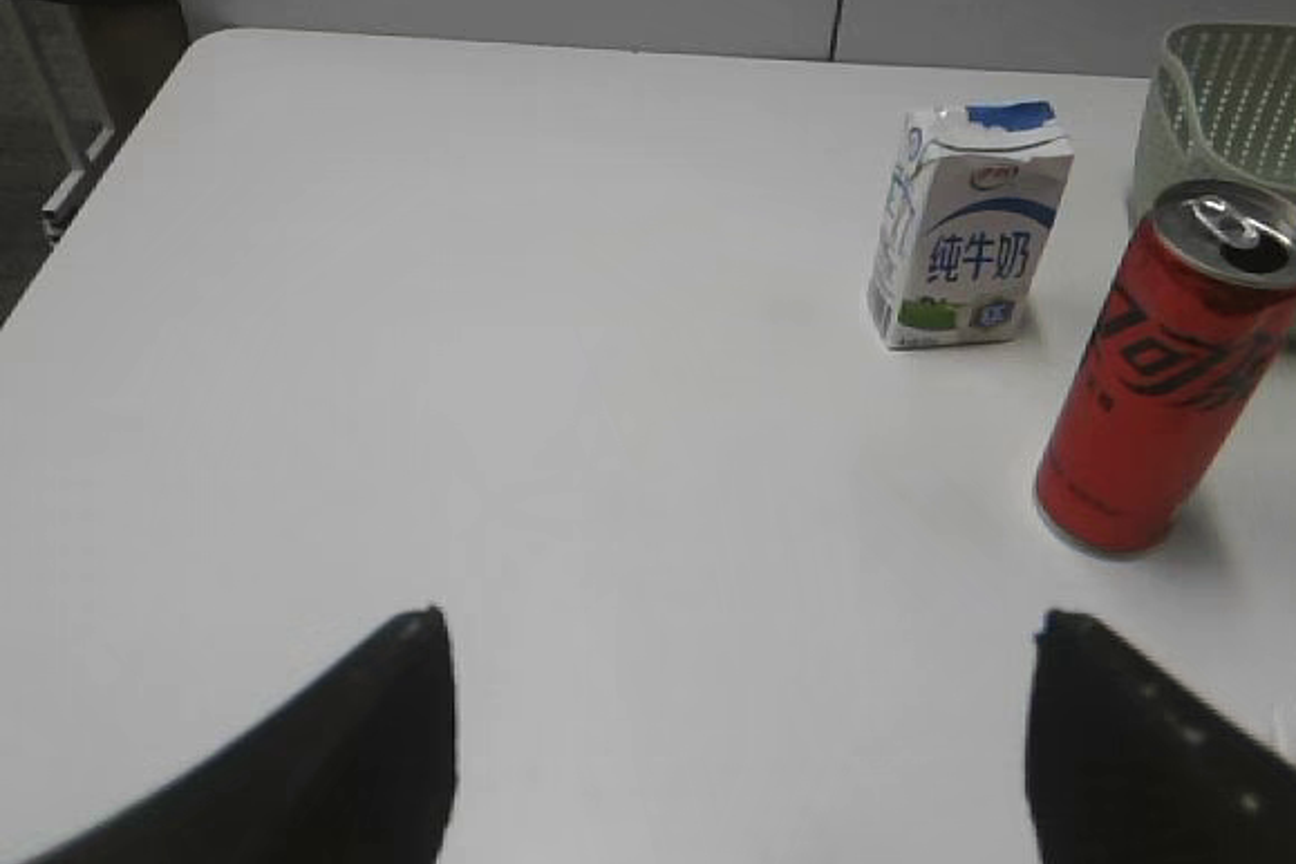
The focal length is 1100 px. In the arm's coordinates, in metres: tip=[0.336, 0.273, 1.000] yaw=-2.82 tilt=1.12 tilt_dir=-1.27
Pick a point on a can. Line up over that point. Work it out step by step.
Can: pixel (1165, 401)
Spot straight below the gripper: below the picture
Error right in the picture ≈ 0.152 m
Error up in the picture ≈ 0.190 m
Picture right, in the arm's axes = (cos(yaw), sin(yaw)) = (cos(-2.82), sin(-2.82)) = (-0.949, -0.316)
Picture up, in the arm's axes = (-sin(yaw), cos(yaw)) = (0.316, -0.949)
Move = error right · picture right + error up · picture up = 0.152 · (-0.949, -0.316) + 0.190 · (0.316, -0.949) = (-0.084, -0.228) m
Target = tip + move = (0.336, 0.273) + (-0.084, -0.228) = (0.252, 0.045) m
Length of the move = √((-0.084)² + (-0.228)²) = 0.243 m
Lined up already (within 0.02 m)? 0.243 ≥ 0.02, so no
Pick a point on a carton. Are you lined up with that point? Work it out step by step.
Carton: pixel (968, 231)
Spot straight below the gripper: below the picture
Error right in the picture ≈ 0.107 m
Error up in the picture ≈ 0.303 m
Picture right, in the arm's axes = (cos(yaw), sin(yaw)) = (cos(-2.82), sin(-2.82)) = (-0.949, -0.316)
Picture up, in the arm's axes = (-sin(yaw), cos(yaw)) = (0.316, -0.949)
Move = error right · picture right + error up · picture up = 0.107 · (-0.949, -0.316) + 0.303 · (0.316, -0.949) = (-0.006, -0.321) m
Target = tip + move = (0.336, 0.273) + (-0.006, -0.321) = (0.330, -0.048) m
Length of the move = √((-0.006)² + (-0.321)²) = 0.321 m
Lined up (within 0.02 m)? 0.321 ≥ 0.02, so no
